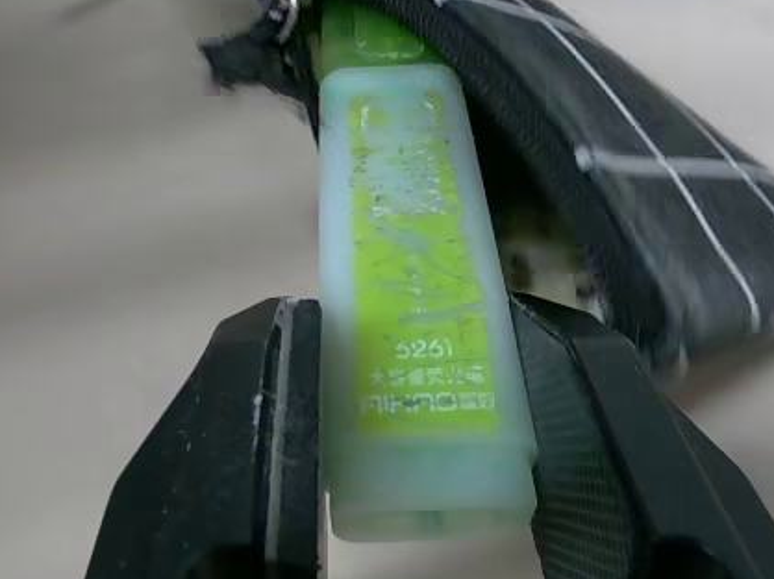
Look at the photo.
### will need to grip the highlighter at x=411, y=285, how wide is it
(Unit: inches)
Close to 0.9 in.

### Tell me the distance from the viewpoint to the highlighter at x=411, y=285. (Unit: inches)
The depth is 3.6 in.

